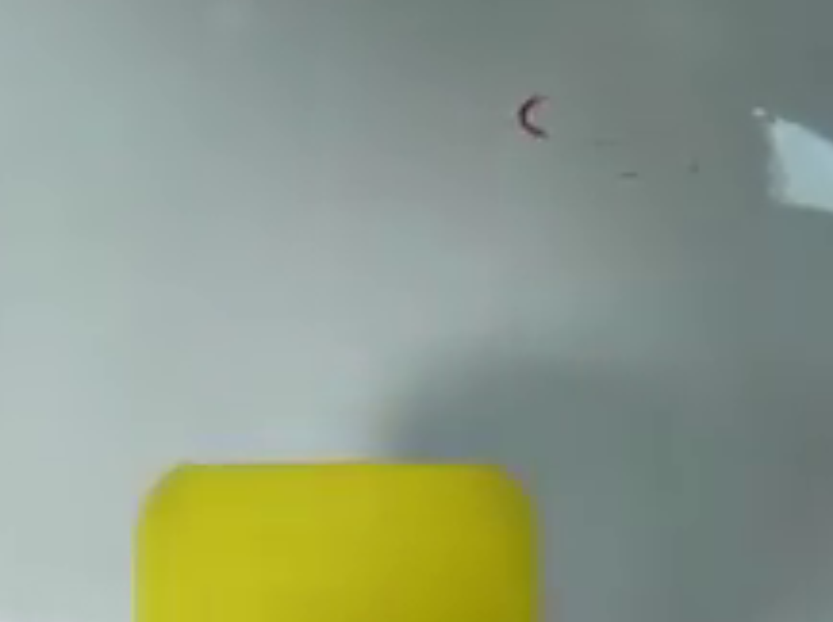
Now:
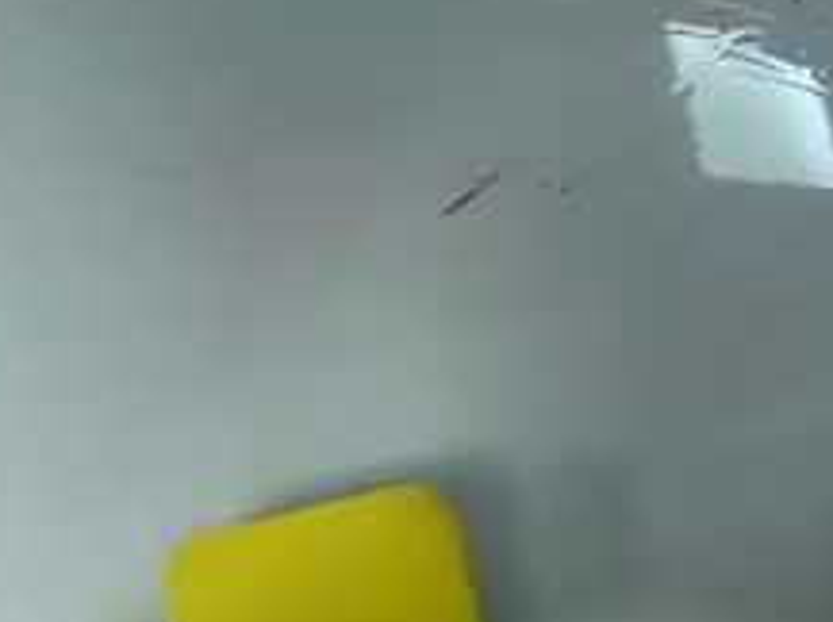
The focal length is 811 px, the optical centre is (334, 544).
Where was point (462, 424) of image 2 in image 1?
out of view
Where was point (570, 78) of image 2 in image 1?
[657, 621]
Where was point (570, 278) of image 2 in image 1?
out of view
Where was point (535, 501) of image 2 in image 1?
out of view
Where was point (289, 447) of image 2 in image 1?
out of view
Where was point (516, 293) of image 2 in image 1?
out of view
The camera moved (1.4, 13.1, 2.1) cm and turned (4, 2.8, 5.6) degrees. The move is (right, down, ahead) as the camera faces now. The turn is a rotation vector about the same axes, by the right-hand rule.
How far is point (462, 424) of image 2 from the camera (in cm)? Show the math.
Match in image 1: out of view, so can't triangulate
Estimated depth ≈ 15.7 cm
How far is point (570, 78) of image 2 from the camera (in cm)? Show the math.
Match in image 1: (657, 621)
Lens distortion: too large to triangulate
Estimated depth ≈ 15.9 cm
